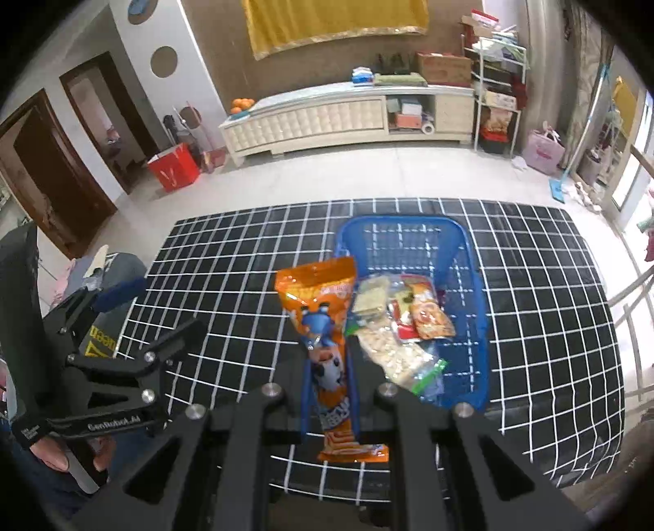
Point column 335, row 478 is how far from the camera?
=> 25.6 cm
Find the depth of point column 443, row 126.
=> 129.1 cm
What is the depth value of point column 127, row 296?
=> 16.5 cm
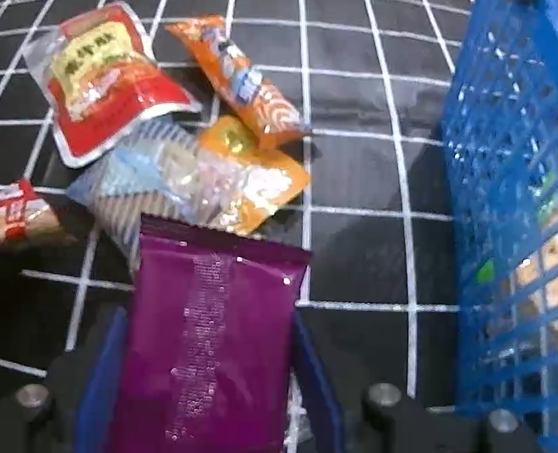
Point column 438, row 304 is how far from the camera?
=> 18.8 cm
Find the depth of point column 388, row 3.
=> 28.2 cm
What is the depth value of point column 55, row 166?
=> 20.5 cm
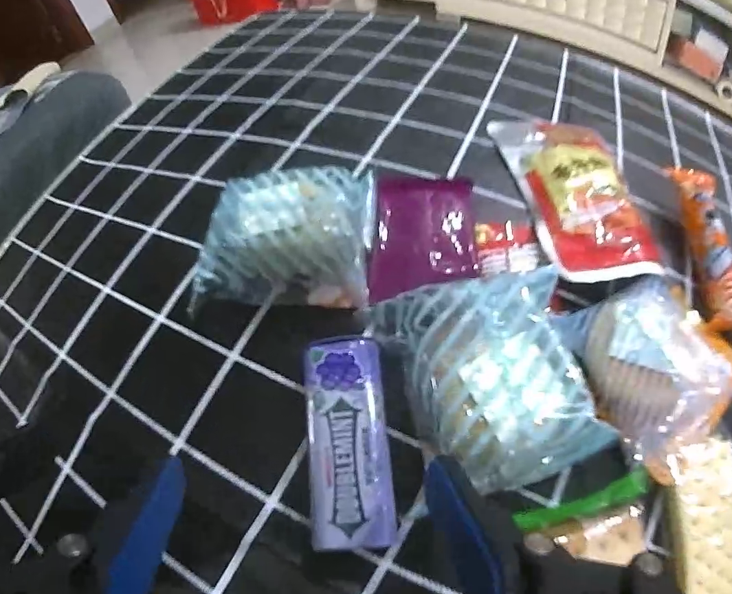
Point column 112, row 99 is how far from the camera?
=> 52.9 cm
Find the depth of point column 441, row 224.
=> 20.2 cm
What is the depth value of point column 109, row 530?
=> 6.6 cm
